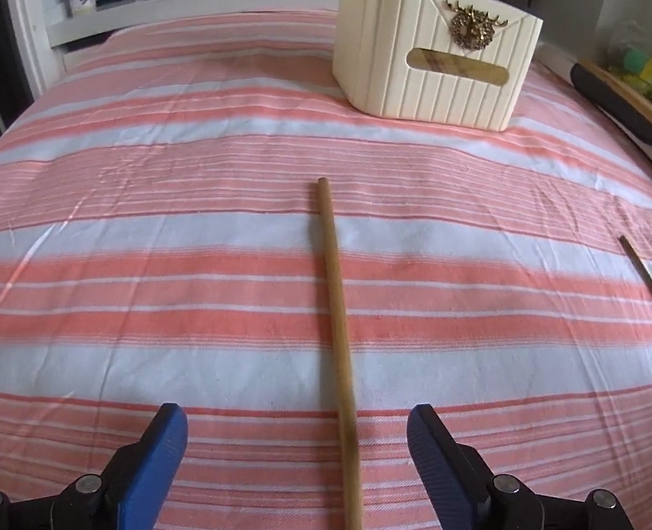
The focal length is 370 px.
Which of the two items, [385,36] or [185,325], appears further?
[385,36]

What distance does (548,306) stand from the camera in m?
0.177

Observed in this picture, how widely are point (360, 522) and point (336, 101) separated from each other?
0.301 metres

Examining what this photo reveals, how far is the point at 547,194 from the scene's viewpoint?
253mm

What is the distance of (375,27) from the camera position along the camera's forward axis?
0.777 ft

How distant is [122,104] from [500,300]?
0.337m

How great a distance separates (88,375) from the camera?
124 millimetres

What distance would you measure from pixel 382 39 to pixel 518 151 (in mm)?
155

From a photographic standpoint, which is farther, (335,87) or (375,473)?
(335,87)

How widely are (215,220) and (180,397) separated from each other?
98 millimetres

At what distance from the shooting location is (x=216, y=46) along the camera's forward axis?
39.9 cm

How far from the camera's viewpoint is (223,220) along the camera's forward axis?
0.190 metres

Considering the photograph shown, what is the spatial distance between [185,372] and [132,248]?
7.9 centimetres

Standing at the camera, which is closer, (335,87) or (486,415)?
(486,415)

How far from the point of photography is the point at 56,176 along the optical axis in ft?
0.685

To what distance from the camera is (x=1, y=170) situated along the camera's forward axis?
0.215 meters

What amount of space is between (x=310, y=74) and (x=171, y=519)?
0.372 metres

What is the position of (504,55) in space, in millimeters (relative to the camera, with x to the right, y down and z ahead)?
(153, -182, 249)

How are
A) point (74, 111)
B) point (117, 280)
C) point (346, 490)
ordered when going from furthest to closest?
point (74, 111), point (117, 280), point (346, 490)

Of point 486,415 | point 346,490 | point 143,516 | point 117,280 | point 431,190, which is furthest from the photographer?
point 431,190

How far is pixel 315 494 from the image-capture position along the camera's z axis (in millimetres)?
108

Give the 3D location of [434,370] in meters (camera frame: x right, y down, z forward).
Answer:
(0.046, 0.043, 0.146)

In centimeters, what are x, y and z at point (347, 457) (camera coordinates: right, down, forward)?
(0.9, 6.8, 11.9)
